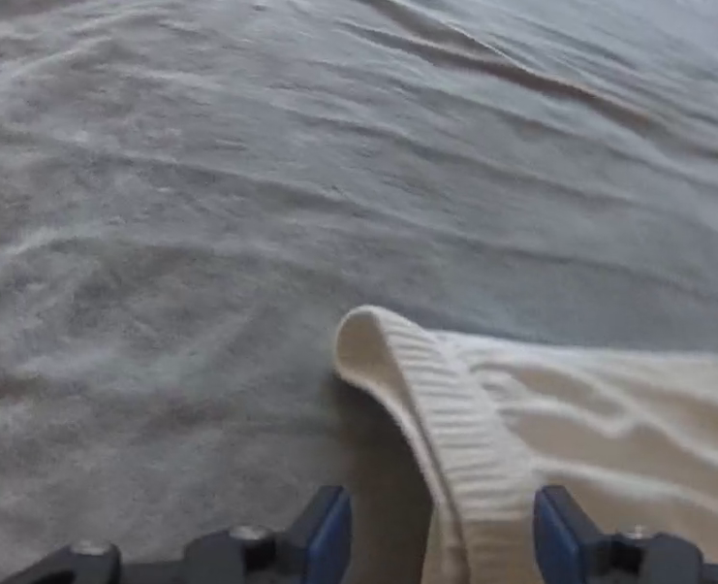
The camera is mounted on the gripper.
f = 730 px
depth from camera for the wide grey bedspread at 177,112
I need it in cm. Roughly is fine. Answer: Close to 32 cm.
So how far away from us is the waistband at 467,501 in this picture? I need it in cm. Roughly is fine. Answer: The camera is 16 cm from the waistband at 467,501.
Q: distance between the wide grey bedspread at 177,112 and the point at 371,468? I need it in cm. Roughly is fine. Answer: Roughly 19 cm in a straight line.
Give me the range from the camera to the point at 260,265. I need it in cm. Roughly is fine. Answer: Somewhere near 26 cm.
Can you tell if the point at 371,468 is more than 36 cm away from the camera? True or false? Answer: False.
